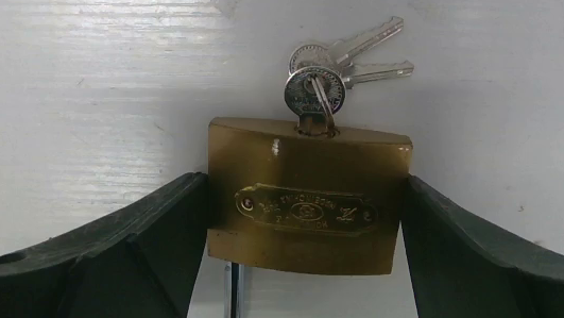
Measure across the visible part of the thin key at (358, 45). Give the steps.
True span ≈ 2.7 cm
Edge pixels: (334, 58), (402, 24)
Apparent span = √((402 - 334)² + (58 - 24)²) = 76 px
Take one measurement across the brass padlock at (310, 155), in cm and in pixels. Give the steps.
True span ≈ 6.8 cm
Edge pixels: (310, 65), (310, 272)
Apparent span = 272 - 65 = 207 px
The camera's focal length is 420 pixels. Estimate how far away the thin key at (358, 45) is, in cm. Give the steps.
Distance = focal length · true span / apparent span = 420 · 2.7 / 76 = 14.9 cm
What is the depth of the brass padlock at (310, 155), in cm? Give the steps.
Distance = focal length · true span / apparent span = 420 · 6.8 / 207 = 13.8 cm
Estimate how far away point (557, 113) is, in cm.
16.0
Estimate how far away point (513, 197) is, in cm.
16.8
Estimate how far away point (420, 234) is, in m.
0.12
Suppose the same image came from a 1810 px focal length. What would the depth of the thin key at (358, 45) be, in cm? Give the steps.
Distance = focal length · true span / apparent span = 1810 · 2.7 / 76 = 64.3 cm
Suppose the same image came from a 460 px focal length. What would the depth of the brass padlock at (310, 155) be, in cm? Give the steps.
Distance = focal length · true span / apparent span = 460 · 6.8 / 207 = 15.1 cm
